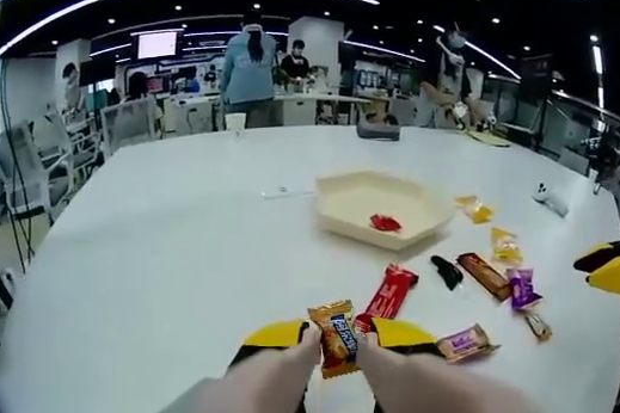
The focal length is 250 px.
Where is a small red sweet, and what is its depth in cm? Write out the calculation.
Pixel: (385, 223)
Opposite edges: (370, 220), (402, 227)
Apparent size = sqrt((402 - 370)^2 + (227 - 220)^2) = 33 px
Physical size: about 4.7 cm
Distance = focal length * physical size / apparent size = 250 * 4.7 / 33 = 35.6 cm
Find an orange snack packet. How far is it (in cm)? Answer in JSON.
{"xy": [336, 334], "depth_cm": 11.4}
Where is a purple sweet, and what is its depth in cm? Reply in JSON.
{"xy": [522, 289], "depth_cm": 22.2}
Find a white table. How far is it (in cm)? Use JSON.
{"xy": [155, 253], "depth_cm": 26.0}
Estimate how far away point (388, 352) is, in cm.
7.4
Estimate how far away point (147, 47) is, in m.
1.643
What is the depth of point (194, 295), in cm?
21.7
